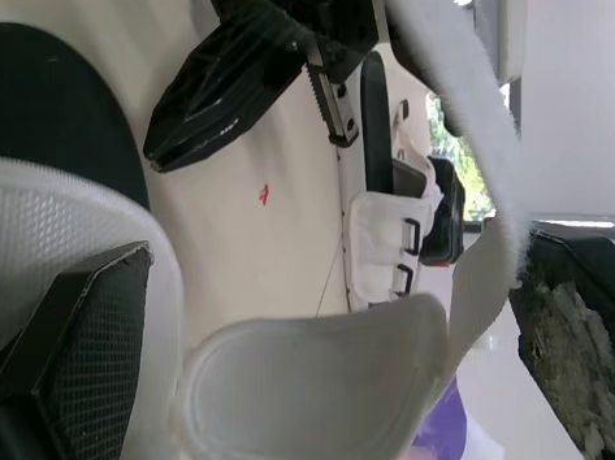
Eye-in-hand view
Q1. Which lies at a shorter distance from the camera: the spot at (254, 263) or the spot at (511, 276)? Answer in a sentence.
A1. That would be the spot at (511, 276).

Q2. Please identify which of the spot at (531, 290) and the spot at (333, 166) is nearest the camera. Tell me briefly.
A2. the spot at (531, 290)

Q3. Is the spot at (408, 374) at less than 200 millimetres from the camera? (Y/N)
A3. Y

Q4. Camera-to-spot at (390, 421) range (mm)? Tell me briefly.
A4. Maybe 105 millimetres.

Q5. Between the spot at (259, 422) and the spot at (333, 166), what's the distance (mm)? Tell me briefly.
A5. 334 millimetres or so.

